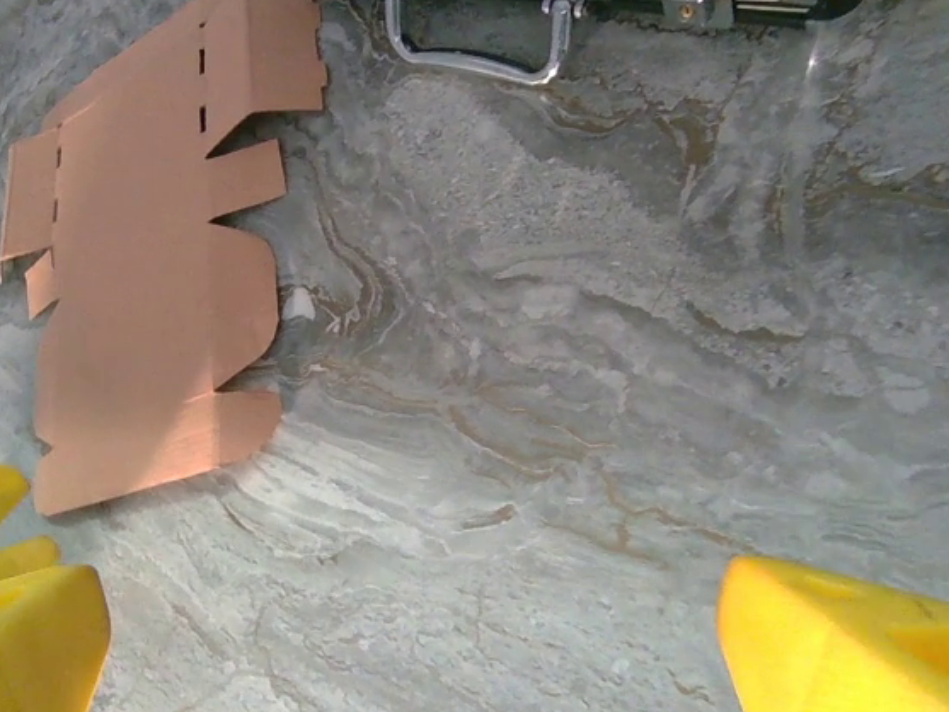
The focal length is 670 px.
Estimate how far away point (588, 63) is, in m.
0.294
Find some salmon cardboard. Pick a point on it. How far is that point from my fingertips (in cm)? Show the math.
Where the fingertips would meet: pixel (413, 595), depth ≈ 9.3 cm
Salmon cardboard: pixel (162, 298), depth ≈ 39.9 cm
Forward = object depth − fingertip depth = 39.9 − 9.3 = 30.6 cm
Right of the fingertips ≈ -14.7 cm
Down from the fingertips ≈ -6.2 cm
Total distance = √(forward² + right² + down²) = √(30.6² + (-14.7)² + (-6.2)²) = 34.5 cm
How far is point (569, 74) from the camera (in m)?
0.298
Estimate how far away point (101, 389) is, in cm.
41.1
